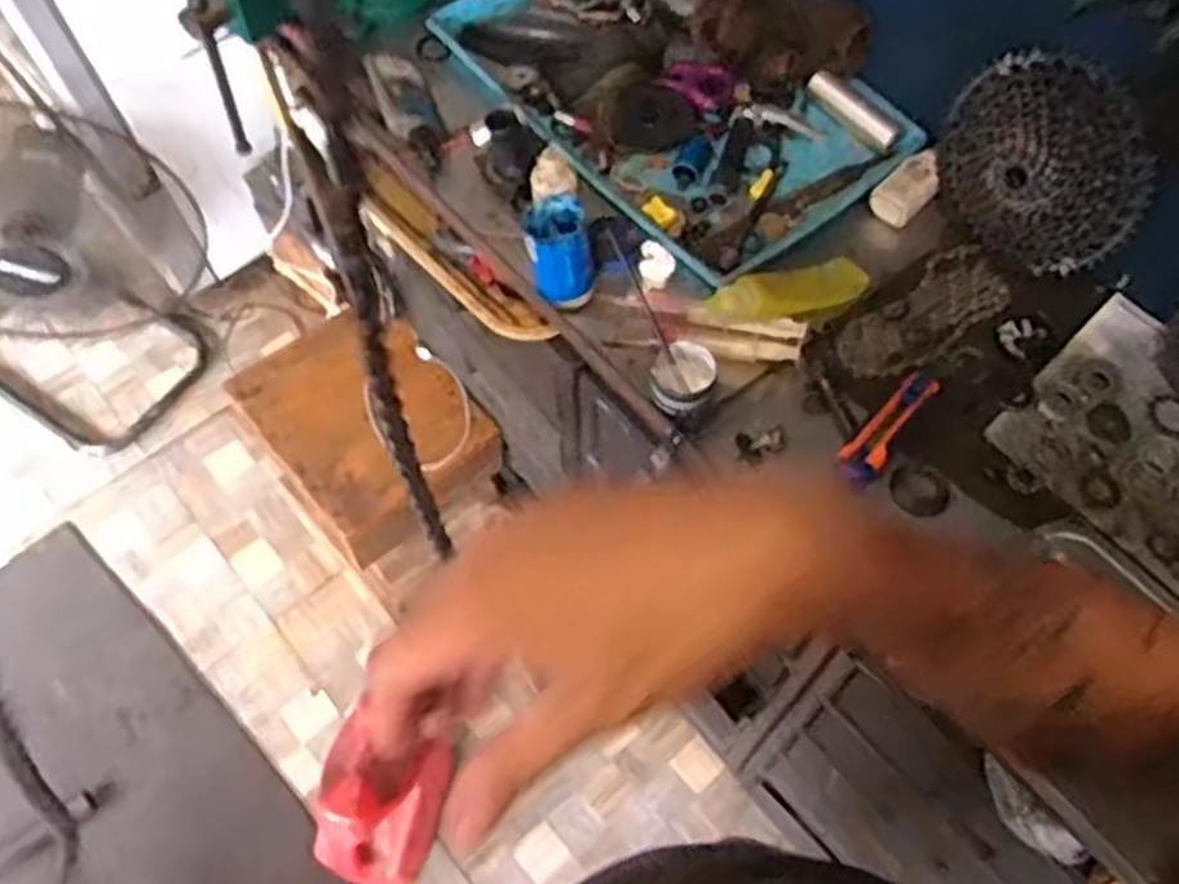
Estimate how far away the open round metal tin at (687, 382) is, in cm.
82.6
